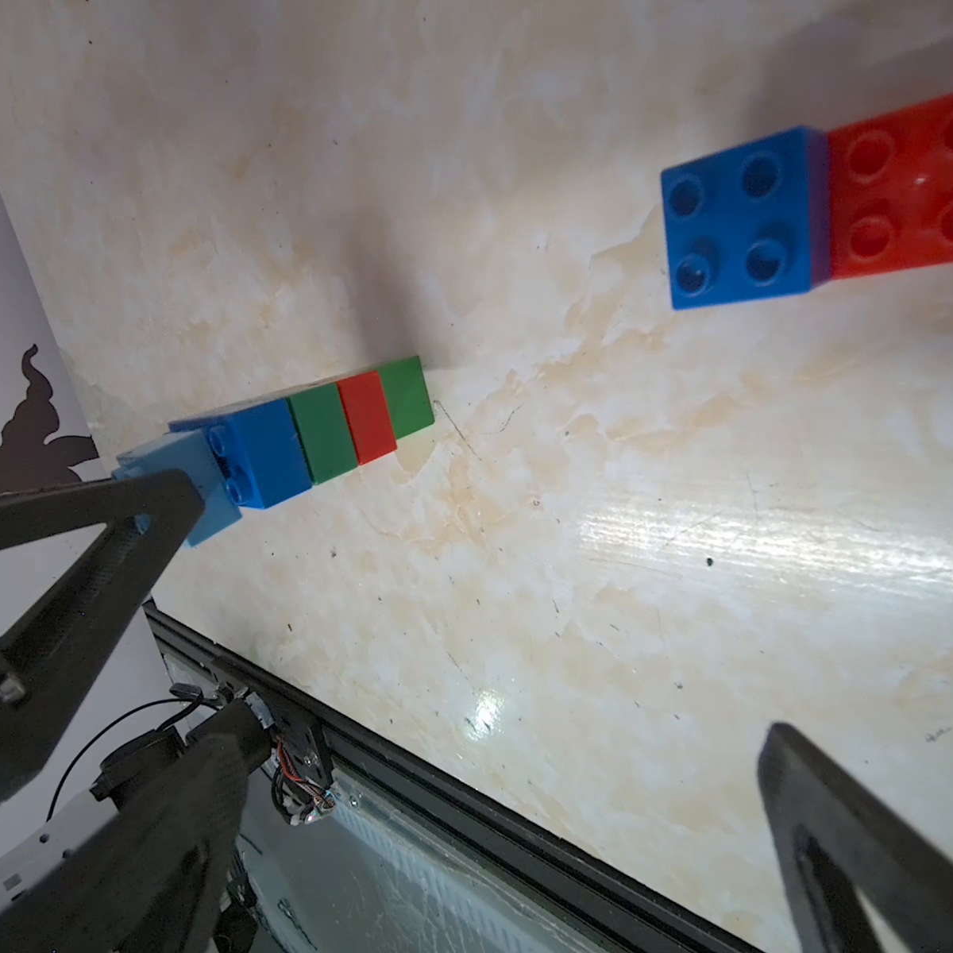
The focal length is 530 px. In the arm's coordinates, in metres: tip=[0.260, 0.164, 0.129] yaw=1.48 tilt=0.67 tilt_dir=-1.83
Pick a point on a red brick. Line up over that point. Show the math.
Red brick: at (927, 185)
Going straight down, the gripper lands at: (723, 511)
Error right in the image ~ 0.037 m
Error up in the image ~ 0.093 m
Image right, in the arm's axes = (cos(yaw), sin(yaw)) = (cos(1.48), sin(1.48)) = (0.091, 0.996)
Image up, in the arm's axes = (-sin(yaw), cos(yaw)) = (-0.996, 0.091)
Move = error right * image right + error up * image up = 0.037 * (0.091, 0.996) + 0.093 * (-0.996, 0.091) = (-0.089, 0.045) m
Goal = tip + move = (0.260, 0.164) + (-0.089, 0.045) = (0.171, 0.209) m
Length of the move = sqrt((-0.089)**2 + 0.045**2) = 0.100 m
Lined up before the move (within 0.02 m)? 0.100 >= 0.02, so no
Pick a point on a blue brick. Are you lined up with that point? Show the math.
Blue brick: at (737, 219)
Going straight down, the gripper lands at: (723, 511)
Error right in the image ~ 0.004 m
Error up in the image ~ 0.086 m
Image right, in the arm's axes = (cos(yaw), sin(yaw)) = (cos(1.48), sin(1.48)) = (0.091, 0.996)
Image up, in the arm's axes = (-sin(yaw), cos(yaw)) = (-0.996, 0.091)
Move = error right * image right + error up * image up = 0.004 * (0.091, 0.996) + 0.086 * (-0.996, 0.091) = (-0.085, 0.012) m
Goal = tip + move = (0.260, 0.164) + (-0.085, 0.012) = (0.175, 0.176) m
Length of the move = sqrt((-0.085)**2 + 0.012**2) = 0.086 m
Lined up (within 0.02 m)? 0.086 >= 0.02, so no
